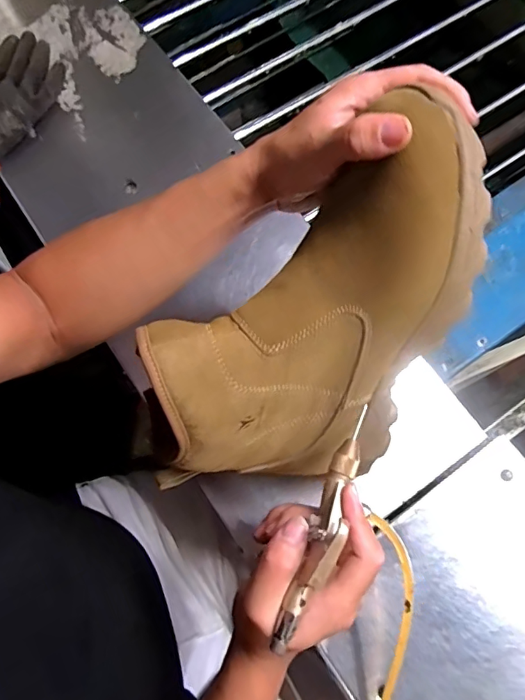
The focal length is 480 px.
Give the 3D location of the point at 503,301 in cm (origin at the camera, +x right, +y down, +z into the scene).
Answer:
(24.3, -4.9, 48.9)

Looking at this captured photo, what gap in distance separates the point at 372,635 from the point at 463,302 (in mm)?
285

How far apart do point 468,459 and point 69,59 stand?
2.081 feet

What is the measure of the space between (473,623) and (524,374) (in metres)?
0.321

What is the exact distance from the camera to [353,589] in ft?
0.945

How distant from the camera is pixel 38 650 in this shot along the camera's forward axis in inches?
10.23

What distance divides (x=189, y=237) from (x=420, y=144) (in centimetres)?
16.6

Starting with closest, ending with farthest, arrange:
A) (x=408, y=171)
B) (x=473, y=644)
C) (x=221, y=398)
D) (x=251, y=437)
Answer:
(x=408, y=171)
(x=221, y=398)
(x=251, y=437)
(x=473, y=644)

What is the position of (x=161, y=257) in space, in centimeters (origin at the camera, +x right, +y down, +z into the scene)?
(-7.4, -6.8, 35.6)

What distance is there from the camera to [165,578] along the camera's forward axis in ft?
1.500

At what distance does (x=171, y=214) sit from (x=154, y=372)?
0.415 feet

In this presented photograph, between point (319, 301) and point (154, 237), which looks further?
point (154, 237)

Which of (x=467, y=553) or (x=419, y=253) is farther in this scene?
(x=467, y=553)

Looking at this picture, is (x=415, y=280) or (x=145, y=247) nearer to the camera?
(x=415, y=280)

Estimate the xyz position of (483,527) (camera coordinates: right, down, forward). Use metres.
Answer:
(0.190, 0.152, 0.415)

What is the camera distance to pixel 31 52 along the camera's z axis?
575 millimetres

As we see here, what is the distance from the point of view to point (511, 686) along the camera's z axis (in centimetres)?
37.9

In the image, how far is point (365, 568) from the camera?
28.8cm

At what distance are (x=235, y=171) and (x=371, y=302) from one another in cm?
13.0

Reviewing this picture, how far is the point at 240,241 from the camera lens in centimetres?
50.0

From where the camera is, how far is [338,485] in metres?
0.305

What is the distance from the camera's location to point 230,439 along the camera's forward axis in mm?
318

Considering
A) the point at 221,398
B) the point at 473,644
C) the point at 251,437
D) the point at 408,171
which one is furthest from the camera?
the point at 473,644
